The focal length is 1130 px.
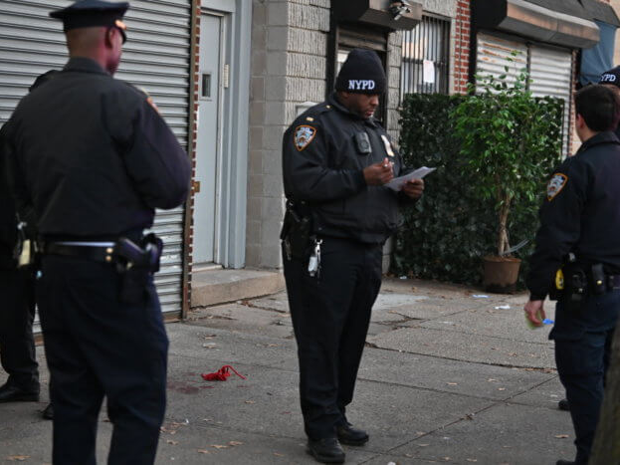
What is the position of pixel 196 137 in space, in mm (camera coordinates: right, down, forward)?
(-981, -818, 9755)

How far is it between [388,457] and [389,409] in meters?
0.96

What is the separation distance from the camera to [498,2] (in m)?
14.0

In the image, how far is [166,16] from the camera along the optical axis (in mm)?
8943

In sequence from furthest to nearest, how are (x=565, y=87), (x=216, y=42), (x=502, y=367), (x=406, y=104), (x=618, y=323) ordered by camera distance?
(x=565, y=87), (x=406, y=104), (x=216, y=42), (x=502, y=367), (x=618, y=323)

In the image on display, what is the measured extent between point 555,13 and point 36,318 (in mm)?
10190

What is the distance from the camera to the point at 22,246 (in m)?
4.36

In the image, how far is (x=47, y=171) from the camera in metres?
4.02

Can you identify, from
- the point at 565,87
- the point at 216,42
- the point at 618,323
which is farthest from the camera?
the point at 565,87

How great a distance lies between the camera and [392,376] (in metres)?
7.48

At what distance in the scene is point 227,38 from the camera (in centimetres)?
1049

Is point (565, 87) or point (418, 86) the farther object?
point (565, 87)

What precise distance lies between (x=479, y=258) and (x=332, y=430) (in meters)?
6.63

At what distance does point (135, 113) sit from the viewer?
398cm

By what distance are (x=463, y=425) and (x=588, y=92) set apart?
207cm

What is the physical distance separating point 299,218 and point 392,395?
181cm

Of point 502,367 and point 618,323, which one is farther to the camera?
point 502,367

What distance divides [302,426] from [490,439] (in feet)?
3.33

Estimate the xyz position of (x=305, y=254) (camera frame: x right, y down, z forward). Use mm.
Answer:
(-24, 107, 5508)

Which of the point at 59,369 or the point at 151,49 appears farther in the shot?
the point at 151,49

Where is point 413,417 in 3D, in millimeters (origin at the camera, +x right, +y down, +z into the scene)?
(591, 1056, 6427)

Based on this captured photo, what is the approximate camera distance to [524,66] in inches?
633

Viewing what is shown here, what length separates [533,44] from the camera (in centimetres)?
1623
